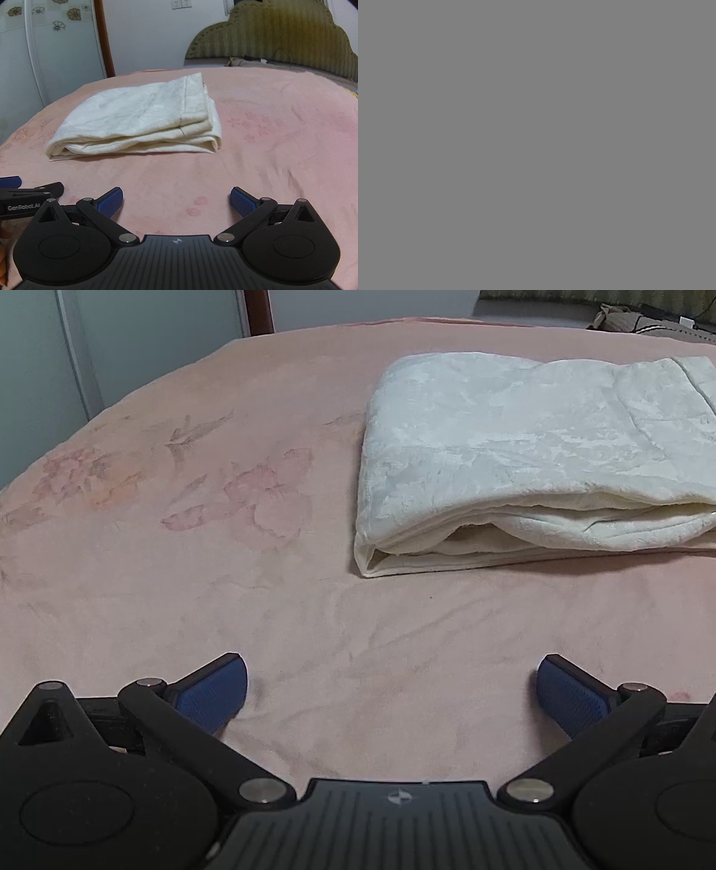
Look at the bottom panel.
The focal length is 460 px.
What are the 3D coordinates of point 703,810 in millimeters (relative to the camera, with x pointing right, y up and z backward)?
(49, -35, -45)

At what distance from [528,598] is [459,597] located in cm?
2.9

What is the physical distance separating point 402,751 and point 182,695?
6.8 centimetres

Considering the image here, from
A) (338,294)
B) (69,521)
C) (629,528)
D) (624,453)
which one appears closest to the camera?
(629,528)

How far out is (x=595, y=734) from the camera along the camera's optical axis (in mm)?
74

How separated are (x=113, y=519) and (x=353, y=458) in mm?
159

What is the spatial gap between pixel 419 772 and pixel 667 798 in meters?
0.086

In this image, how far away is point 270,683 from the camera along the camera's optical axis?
160 mm

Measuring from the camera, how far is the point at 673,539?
167 mm

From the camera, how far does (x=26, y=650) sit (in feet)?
0.576

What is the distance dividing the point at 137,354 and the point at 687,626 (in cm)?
115.7

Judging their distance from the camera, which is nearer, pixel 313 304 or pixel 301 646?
pixel 301 646

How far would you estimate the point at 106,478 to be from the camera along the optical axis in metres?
0.299

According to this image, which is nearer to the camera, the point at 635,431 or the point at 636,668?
the point at 636,668

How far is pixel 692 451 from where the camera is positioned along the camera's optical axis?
20.5 cm

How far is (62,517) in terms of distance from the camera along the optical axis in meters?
0.264

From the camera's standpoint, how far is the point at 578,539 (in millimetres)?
171

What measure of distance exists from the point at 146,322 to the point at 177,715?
3.825 feet

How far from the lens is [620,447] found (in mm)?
216

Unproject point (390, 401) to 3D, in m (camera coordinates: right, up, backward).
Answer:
(0.018, 0.105, -0.254)

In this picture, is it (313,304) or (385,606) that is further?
(313,304)

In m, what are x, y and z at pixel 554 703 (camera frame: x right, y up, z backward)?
(0.058, -0.038, -0.125)

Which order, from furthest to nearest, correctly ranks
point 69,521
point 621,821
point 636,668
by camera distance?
point 69,521
point 636,668
point 621,821
